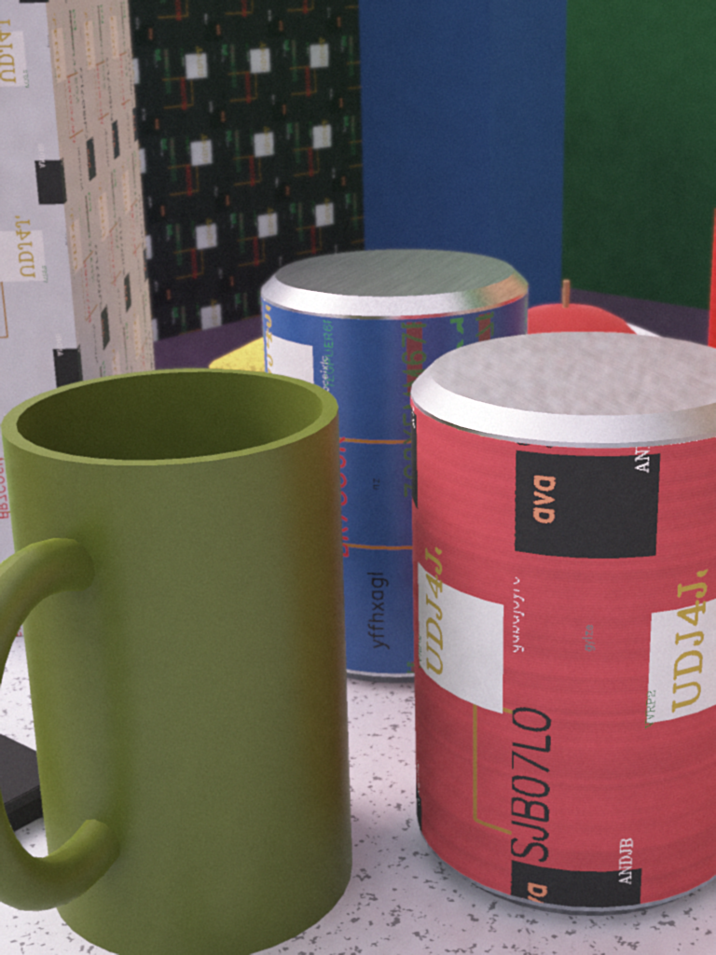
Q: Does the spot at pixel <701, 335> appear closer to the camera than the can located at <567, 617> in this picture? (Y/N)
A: N
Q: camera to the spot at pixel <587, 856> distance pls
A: It's roughly 11.8 inches from the lens.
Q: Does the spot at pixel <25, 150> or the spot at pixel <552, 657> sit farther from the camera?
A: That's the spot at pixel <25, 150>.
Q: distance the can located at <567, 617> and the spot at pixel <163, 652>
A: Estimated: 3.0 inches.
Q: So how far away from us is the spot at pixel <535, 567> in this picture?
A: That's 11.1 inches.
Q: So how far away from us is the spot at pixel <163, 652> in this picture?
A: 10.8 inches from the camera.
